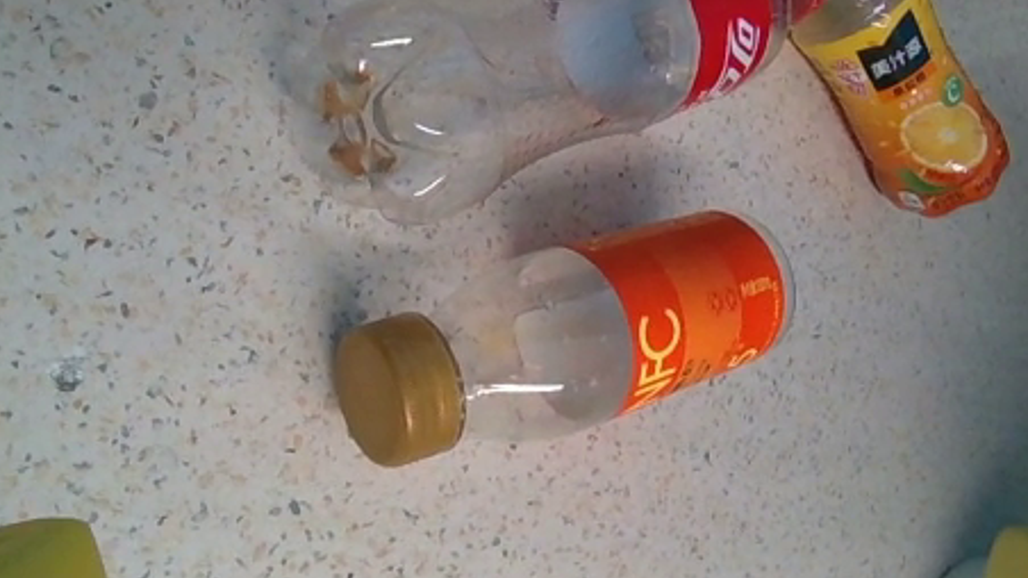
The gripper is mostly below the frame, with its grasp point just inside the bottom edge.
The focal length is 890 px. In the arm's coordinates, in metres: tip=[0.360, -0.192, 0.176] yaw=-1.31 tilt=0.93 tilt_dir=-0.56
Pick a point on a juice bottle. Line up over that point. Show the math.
Juice bottle: pixel (890, 67)
Spot straight below the gripper: (68, 437)
Error right in the image ≈ 0.325 m
Error up in the image ≈ 0.148 m
Image right, in the arm's axes = (cos(yaw), sin(yaw)) = (cos(-1.31), sin(-1.31)) = (0.258, -0.966)
Image up, in the arm's axes = (-sin(yaw), cos(yaw)) = (0.966, 0.258)
Move = error right × image right + error up × image up = 0.325 × (0.258, -0.966) + 0.148 × (0.966, 0.258) = (0.227, -0.276) m
Target = tip + move = (0.360, -0.192) + (0.227, -0.276) = (0.587, -0.468) m
Distance to move = √(0.227² + (-0.276)²) = 0.357 m
Already lined up (within 0.02 m)? 0.357 ≥ 0.02, so no
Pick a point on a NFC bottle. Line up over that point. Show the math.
NFC bottle: pixel (585, 344)
Spot straight below the gripper: (68, 437)
Error right in the image ≈ 0.122 m
Error up in the image ≈ 0.023 m
Image right, in the arm's axes = (cos(yaw), sin(yaw)) = (cos(-1.31), sin(-1.31)) = (0.258, -0.966)
Image up, in the arm's axes = (-sin(yaw), cos(yaw)) = (0.966, 0.258)
Move = error right × image right + error up × image up = 0.122 × (0.258, -0.966) + 0.023 × (0.966, 0.258) = (0.054, -0.112) m
Target = tip + move = (0.360, -0.192) + (0.054, -0.112) = (0.414, -0.304) m
Distance to move = √(0.054² + (-0.112)²) = 0.124 m
Already lined up (within 0.02 m)? 0.124 ≥ 0.02, so no
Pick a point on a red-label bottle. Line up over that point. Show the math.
Red-label bottle: pixel (551, 76)
Spot straight below the gripper: (68, 437)
Error right in the image ≈ 0.108 m
Error up in the image ≈ 0.099 m
Image right, in the arm's axes = (cos(yaw), sin(yaw)) = (cos(-1.31), sin(-1.31)) = (0.258, -0.966)
Image up, in the arm's axes = (-sin(yaw), cos(yaw)) = (0.966, 0.258)
Move = error right × image right + error up × image up = 0.108 × (0.258, -0.966) + 0.099 × (0.966, 0.258) = (0.123, -0.079) m
Target = tip + move = (0.360, -0.192) + (0.123, -0.079) = (0.483, -0.271) m
Distance to move = √(0.123² + (-0.079)²) = 0.146 m
Already lined up (within 0.02 m)? 0.146 ≥ 0.02, so no
